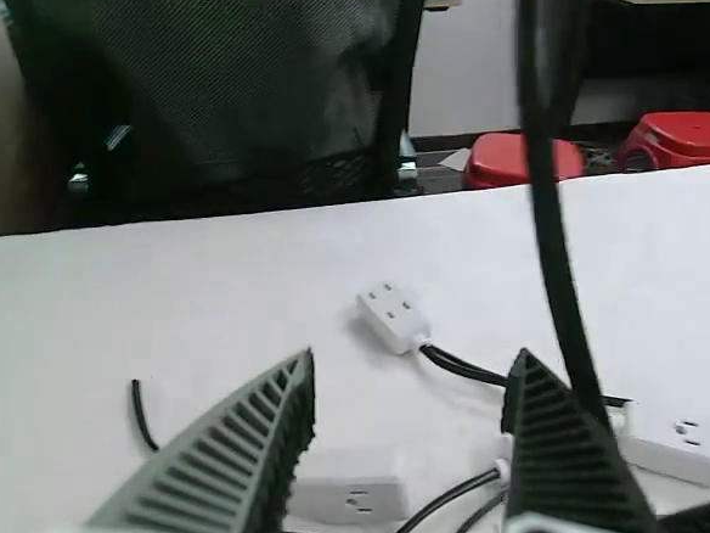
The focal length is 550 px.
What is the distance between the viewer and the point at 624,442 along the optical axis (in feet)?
0.89

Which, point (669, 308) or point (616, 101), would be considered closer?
point (669, 308)

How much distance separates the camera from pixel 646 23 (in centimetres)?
203.0

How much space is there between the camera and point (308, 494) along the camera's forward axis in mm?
243

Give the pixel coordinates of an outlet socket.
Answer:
(393, 317)

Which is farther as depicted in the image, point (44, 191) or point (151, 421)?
point (44, 191)

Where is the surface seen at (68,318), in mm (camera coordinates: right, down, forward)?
(-195, 35, 372)

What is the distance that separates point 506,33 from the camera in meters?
2.10

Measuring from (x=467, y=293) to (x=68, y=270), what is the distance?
301mm

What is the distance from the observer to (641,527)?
0.258 ft

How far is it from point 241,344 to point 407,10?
46.0cm

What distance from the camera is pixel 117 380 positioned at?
32.4cm

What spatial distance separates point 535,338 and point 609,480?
27.9cm

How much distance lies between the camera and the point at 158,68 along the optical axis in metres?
0.62

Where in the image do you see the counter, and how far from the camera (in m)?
(201,286), 0.401 m

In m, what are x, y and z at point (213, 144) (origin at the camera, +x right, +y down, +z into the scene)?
(-0.182, -0.157, 0.703)

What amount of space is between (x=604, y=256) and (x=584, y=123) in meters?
2.04

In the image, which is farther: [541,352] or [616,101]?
[616,101]

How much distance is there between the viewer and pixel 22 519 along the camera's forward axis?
0.825ft
